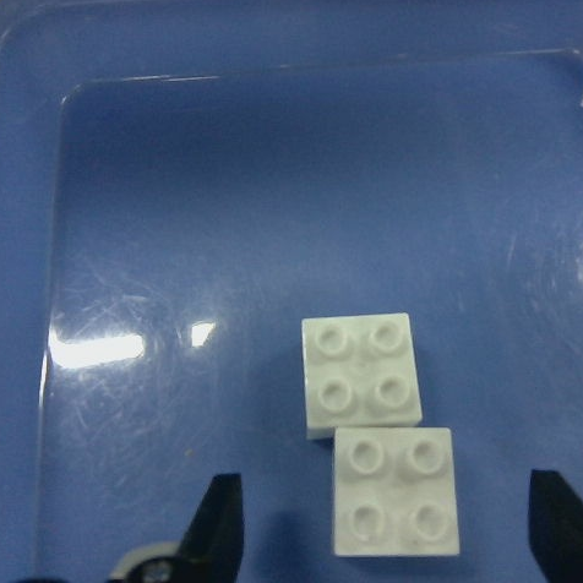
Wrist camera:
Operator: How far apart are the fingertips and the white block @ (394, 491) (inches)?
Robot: About 0.4 inches from the white block @ (394, 491).
